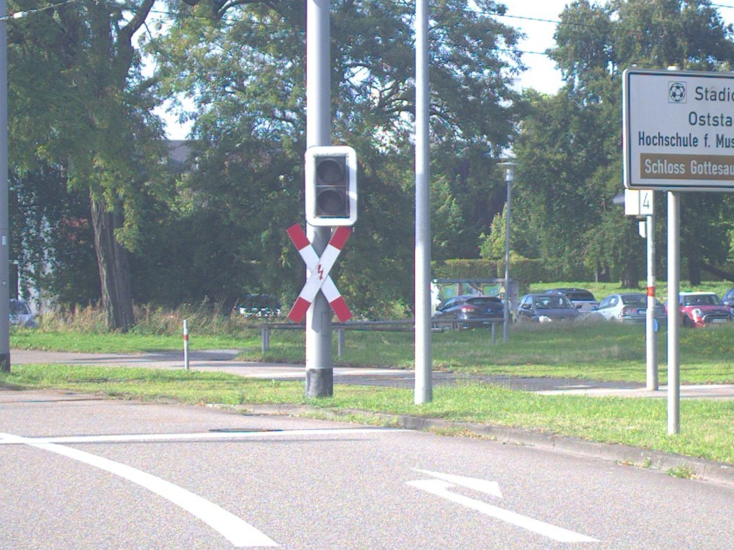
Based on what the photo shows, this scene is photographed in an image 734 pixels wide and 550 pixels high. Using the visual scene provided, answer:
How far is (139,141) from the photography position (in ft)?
145

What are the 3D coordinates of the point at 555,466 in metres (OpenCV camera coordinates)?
(1.58, 1.60, 17.26)

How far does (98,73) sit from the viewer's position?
41.0m

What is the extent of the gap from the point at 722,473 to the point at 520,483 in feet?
5.45

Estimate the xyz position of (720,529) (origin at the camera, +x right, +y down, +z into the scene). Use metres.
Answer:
(2.23, 1.60, 12.95)

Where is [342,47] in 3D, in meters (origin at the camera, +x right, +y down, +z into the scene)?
(-0.60, -5.52, 50.53)

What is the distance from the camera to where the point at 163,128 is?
1756 inches

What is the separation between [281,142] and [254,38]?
110 inches

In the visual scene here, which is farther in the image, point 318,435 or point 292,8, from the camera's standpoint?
point 292,8

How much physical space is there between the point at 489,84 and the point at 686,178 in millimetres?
36165

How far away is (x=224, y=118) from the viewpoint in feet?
172

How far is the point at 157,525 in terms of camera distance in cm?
1281

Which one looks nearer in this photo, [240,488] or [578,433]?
[240,488]

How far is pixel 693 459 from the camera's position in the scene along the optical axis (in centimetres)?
1677

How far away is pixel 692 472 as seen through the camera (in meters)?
16.4

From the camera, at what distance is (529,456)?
18.2 meters

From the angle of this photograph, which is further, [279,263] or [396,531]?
[279,263]

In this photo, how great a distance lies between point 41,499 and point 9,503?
30 cm

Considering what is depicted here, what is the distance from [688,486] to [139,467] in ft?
14.5

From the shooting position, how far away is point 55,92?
134ft

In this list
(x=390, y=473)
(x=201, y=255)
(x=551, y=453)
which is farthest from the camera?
(x=201, y=255)

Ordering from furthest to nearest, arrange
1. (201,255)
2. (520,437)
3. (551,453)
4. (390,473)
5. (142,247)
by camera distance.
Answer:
(201,255) > (142,247) > (520,437) > (551,453) > (390,473)

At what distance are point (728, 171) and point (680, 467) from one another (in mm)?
3569
